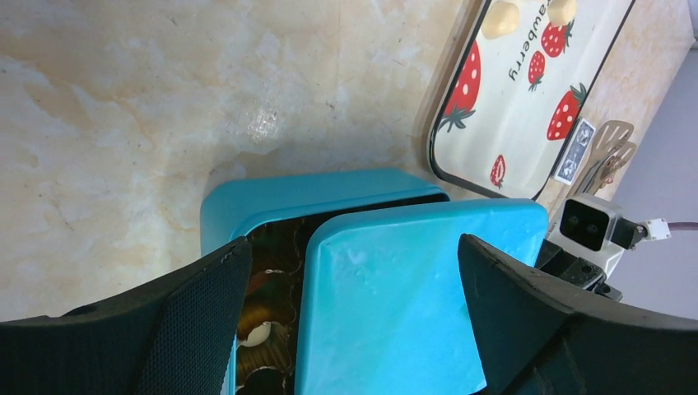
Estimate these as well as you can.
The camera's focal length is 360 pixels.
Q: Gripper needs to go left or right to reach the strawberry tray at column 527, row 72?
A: Right, I think.
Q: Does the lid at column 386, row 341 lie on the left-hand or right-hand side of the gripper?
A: Right.
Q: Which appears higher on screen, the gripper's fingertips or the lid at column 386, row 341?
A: The gripper's fingertips are higher in the image.
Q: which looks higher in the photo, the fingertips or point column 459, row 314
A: The fingertips are higher in the photo.
